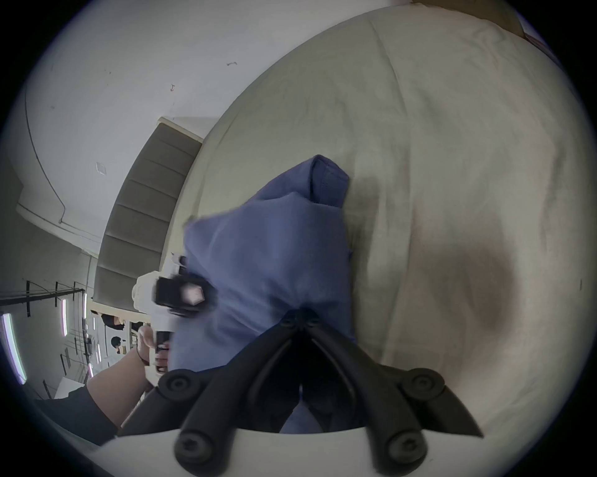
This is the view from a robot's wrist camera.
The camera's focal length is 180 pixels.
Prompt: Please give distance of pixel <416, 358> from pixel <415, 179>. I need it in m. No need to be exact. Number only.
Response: 0.10

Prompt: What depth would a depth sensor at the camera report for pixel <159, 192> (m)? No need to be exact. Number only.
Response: 0.75

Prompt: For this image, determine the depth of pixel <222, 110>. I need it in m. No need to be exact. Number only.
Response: 0.83

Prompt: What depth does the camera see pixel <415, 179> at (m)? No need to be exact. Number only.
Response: 0.09

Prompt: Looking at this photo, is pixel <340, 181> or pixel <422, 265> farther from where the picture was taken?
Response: pixel <340, 181>

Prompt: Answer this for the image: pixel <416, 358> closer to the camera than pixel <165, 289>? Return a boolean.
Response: true

